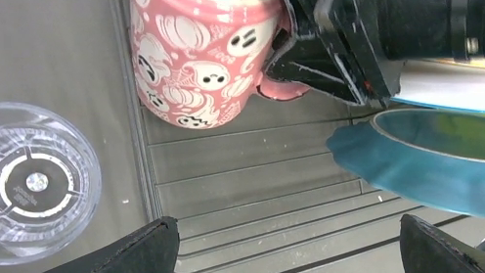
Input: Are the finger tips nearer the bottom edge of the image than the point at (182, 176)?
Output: yes
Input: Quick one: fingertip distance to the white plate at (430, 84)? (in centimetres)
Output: 16.2
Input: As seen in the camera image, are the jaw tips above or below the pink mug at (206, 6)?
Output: below
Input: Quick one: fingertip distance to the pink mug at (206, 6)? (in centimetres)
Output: 11.4
